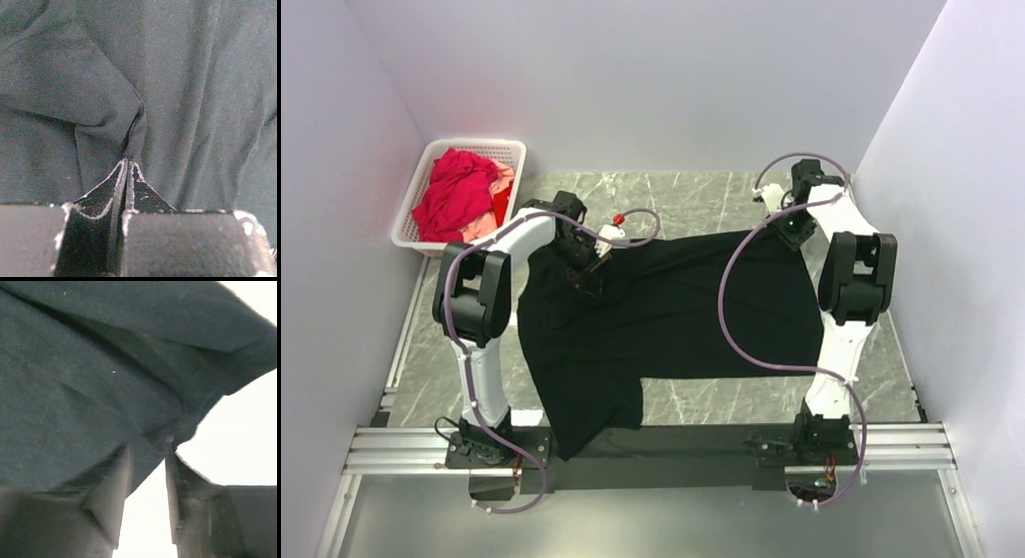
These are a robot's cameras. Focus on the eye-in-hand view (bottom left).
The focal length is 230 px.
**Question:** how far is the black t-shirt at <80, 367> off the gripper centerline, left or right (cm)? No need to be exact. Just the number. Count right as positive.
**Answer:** -4

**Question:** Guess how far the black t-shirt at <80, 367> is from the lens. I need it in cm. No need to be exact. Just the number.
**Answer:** 14

